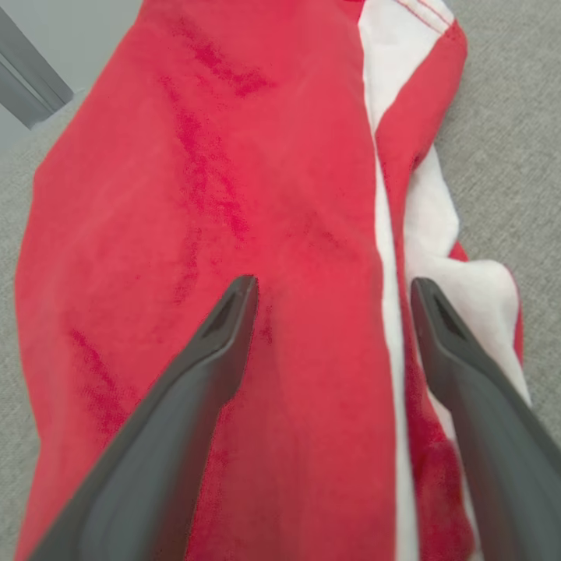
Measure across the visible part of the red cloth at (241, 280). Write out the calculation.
Physical size ≈ 15.8 cm
Endpoints: (15, 280), (515, 280)
Size in pixels = 515 − 15 = 500 px
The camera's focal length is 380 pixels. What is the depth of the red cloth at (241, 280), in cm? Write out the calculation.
Depth = focal length × physical size ÷ size in pixels = 380 × 15.8 ÷ 500 = 12.0 cm
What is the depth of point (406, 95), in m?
0.138
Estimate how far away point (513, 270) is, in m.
0.130
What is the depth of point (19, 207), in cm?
20.0
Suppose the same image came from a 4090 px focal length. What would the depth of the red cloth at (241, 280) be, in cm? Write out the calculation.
Depth = focal length × physical size ÷ size in pixels = 4090 × 15.8 ÷ 500 = 129.2 cm
